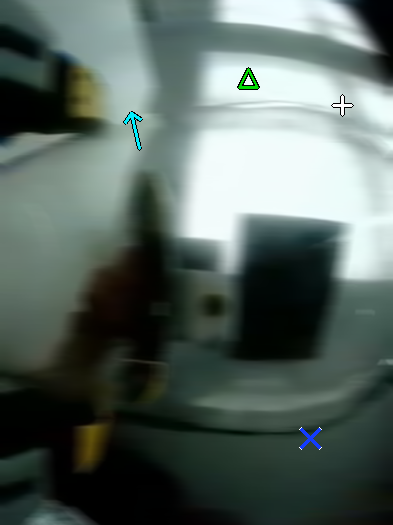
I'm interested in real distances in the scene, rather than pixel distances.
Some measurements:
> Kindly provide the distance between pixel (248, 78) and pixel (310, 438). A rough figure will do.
2.3m.
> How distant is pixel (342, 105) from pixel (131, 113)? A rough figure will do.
1.7m.
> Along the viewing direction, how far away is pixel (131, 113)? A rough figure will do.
0.9m.
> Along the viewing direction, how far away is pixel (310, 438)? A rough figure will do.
1.0m.
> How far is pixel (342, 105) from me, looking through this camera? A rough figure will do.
1.6m.
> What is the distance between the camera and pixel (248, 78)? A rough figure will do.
1.6m.
